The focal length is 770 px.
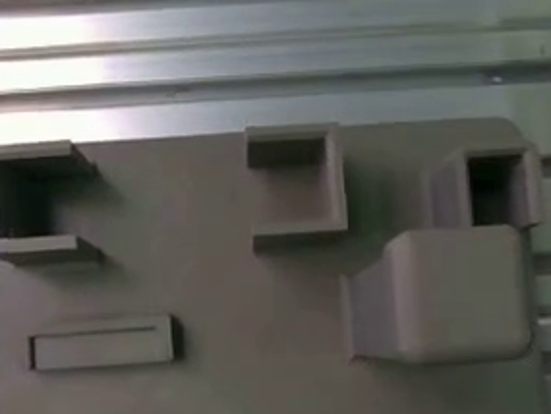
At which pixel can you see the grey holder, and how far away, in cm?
[256,347], 29.3 cm

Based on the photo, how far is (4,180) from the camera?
0.902 ft

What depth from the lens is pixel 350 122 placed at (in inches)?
12.47

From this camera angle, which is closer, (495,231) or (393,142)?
(495,231)

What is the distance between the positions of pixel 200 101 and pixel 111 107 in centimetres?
3.6

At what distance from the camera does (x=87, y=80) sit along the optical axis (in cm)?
31.7

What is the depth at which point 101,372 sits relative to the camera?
29.0 centimetres

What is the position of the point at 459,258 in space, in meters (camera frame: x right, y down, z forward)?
(0.039, 0.011, 0.163)

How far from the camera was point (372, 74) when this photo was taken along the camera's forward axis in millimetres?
322

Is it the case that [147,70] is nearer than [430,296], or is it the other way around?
[430,296]

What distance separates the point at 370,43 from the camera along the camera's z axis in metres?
0.324

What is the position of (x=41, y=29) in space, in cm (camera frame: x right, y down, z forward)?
(-9.6, -7.2, 32.1)

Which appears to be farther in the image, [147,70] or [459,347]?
[147,70]

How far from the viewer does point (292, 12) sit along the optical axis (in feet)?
1.067

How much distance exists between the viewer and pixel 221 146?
30.6cm

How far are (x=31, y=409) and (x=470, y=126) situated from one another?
20.5 centimetres

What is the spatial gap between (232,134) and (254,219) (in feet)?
0.114

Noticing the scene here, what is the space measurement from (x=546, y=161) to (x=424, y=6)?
81 millimetres
